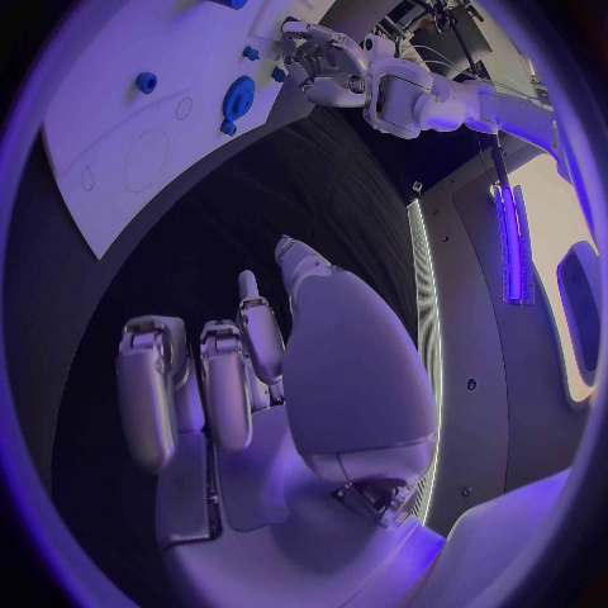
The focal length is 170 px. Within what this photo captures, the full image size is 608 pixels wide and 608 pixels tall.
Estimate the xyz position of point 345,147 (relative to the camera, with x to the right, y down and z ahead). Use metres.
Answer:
(0.535, -1.444, 1.630)

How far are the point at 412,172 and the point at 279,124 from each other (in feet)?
10.382

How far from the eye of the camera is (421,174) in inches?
88.54

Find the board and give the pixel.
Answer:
[101,177]

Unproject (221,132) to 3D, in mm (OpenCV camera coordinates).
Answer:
(-126, -222, 208)

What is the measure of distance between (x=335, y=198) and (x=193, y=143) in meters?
1.142

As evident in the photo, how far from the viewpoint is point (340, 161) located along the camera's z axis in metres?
1.407

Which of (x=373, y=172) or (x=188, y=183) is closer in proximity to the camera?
(x=188, y=183)

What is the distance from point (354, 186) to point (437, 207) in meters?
1.713

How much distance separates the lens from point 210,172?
28.7 cm

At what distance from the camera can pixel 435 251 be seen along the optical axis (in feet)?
5.627

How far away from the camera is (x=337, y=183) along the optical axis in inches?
48.57

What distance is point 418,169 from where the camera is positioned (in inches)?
87.23

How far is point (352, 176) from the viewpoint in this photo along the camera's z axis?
1467mm

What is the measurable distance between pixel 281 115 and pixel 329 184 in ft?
2.819

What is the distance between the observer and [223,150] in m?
0.277
